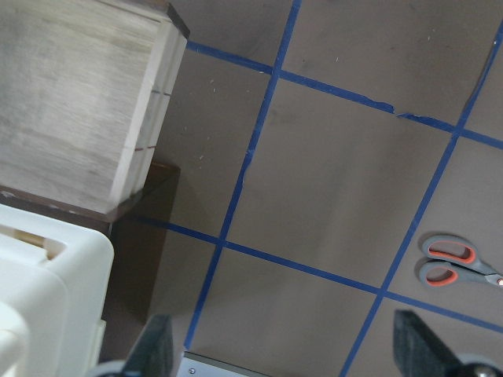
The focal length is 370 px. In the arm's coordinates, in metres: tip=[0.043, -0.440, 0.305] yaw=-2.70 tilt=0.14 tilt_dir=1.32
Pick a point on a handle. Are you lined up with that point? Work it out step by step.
Handle: pixel (446, 247)
Spot straight below the gripper: (285, 181)
Offset right in the image ≈ 0.215 m
Offset up in the image ≈ -0.096 m
Image right, in the arm's axes = (cos(yaw), sin(yaw)) = (cos(-2.70), sin(-2.70)) = (-0.904, -0.427)
Image up, in the arm's axes = (-sin(yaw), cos(yaw)) = (0.427, -0.904)
Move = offset right × image right + offset up × image up = 0.215 × (-0.904, -0.427) + (-0.096) × (0.427, -0.904) = (-0.235, -0.005) m
New position = tip + move = (0.043, -0.440) + (-0.235, -0.005) = (-0.192, -0.445) m
Distance to move = √((-0.235)² + (-0.005)²) = 0.235 m
Lined up (within 0.02 m)? 0.235 ≥ 0.02, so no
